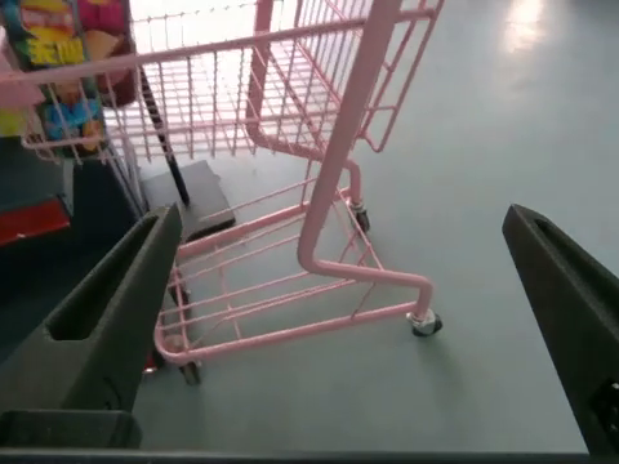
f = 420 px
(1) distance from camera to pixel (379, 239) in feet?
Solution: 4.0 feet
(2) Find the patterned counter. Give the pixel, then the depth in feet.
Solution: not visible
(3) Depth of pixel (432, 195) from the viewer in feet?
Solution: 4.4 feet
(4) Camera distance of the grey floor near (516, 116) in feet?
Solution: 5.3 feet
